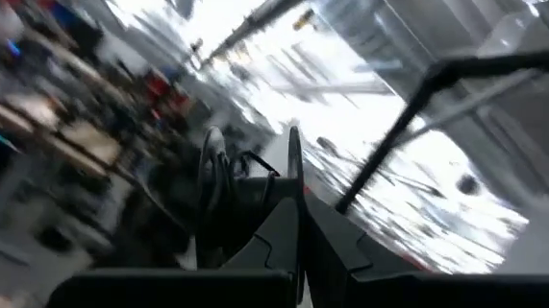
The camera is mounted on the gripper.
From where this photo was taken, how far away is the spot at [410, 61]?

I'd say 2.65 m.

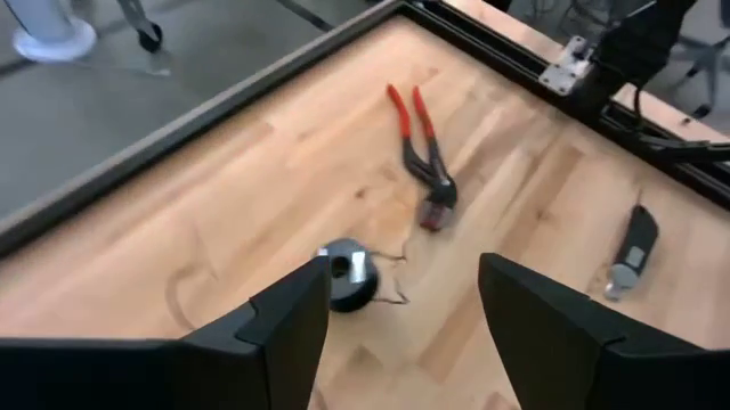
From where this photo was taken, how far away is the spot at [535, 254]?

I'd say 0.47 m.

